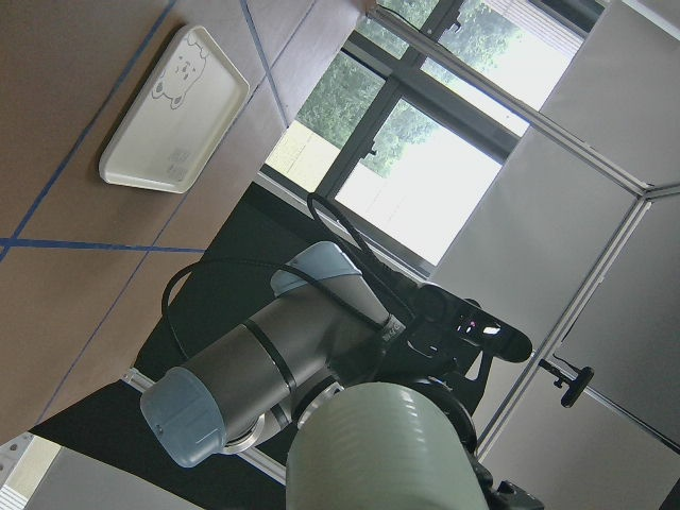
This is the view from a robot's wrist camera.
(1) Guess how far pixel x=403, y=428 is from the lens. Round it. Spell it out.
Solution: Twenty-three centimetres
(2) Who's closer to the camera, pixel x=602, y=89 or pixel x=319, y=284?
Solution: Pixel x=319, y=284
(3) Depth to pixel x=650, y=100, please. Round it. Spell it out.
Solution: Two hundred fifty-six centimetres
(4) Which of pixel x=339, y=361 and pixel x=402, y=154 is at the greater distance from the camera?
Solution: Pixel x=402, y=154
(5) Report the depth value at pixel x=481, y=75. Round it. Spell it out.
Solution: One hundred thirty-one centimetres
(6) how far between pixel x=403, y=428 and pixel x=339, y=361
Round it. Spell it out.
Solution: Twenty-three centimetres
